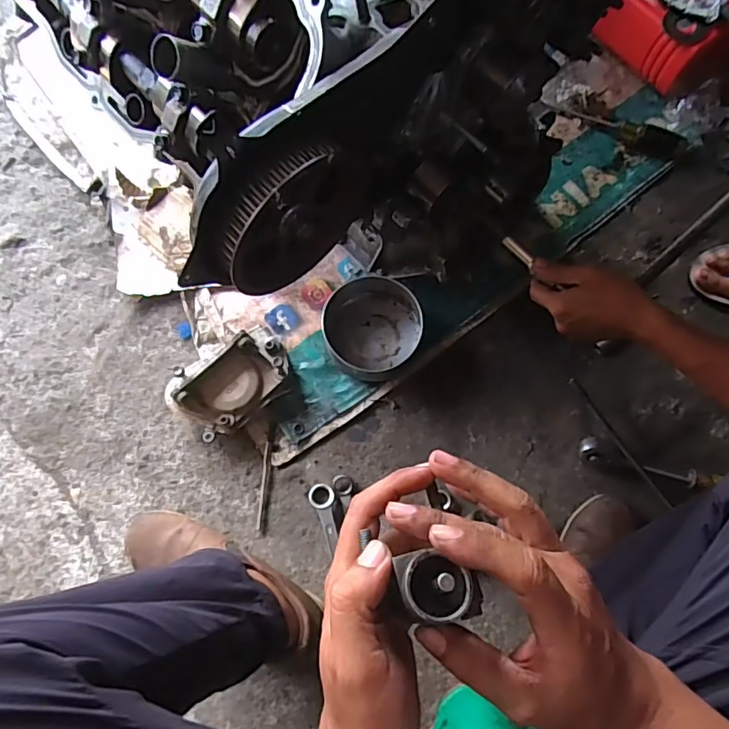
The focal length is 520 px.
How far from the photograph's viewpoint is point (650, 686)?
0.920 ft

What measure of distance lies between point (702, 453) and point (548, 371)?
0.24 meters

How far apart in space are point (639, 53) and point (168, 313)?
85.5 cm

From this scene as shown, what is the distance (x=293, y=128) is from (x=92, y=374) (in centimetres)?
61.2

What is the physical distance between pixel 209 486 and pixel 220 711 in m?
0.28

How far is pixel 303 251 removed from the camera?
42.0 cm

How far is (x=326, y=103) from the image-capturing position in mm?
330

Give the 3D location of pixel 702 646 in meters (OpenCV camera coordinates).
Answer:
(0.225, 0.188, 0.349)

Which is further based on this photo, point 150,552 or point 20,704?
point 150,552

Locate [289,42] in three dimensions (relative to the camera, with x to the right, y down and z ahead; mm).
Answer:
(-51, -219, 356)

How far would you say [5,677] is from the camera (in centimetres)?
26.5

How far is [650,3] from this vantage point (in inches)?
30.87

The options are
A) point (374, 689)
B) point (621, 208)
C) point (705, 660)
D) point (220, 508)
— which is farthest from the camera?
point (621, 208)

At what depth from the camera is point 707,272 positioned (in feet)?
2.53

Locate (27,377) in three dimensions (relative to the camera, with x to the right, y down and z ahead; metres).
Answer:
(-0.507, 0.019, 0.788)

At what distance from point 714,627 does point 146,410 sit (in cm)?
70.5

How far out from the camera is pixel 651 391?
76.1cm

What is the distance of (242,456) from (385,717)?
54.7 cm

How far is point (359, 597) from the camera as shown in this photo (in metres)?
0.24

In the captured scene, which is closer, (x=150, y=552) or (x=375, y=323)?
(x=150, y=552)

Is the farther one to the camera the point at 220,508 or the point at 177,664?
the point at 220,508

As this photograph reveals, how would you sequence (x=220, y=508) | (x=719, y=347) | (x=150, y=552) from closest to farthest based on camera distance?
1. (x=719, y=347)
2. (x=150, y=552)
3. (x=220, y=508)

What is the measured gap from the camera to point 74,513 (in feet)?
2.40
